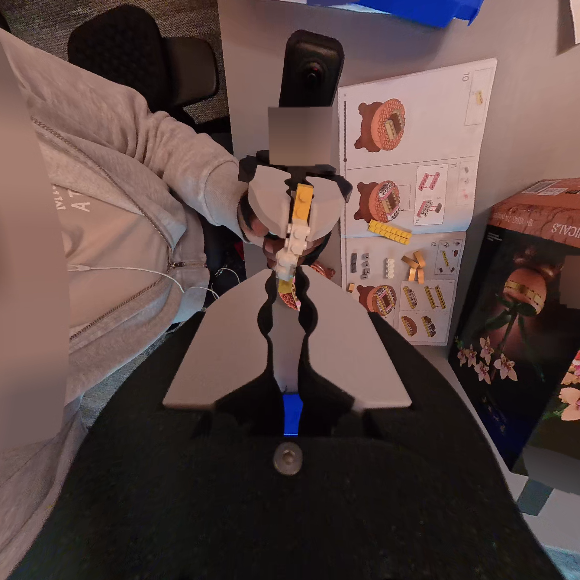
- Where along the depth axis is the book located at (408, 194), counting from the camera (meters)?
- 0.343 meters
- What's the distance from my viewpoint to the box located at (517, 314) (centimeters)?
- 26.7 centimeters
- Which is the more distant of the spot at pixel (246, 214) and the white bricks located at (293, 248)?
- The spot at pixel (246, 214)
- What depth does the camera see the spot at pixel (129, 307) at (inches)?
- 12.3 inches
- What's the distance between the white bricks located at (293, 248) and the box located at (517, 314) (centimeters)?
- 28.9 centimeters
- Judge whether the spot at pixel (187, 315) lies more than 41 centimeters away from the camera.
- Yes
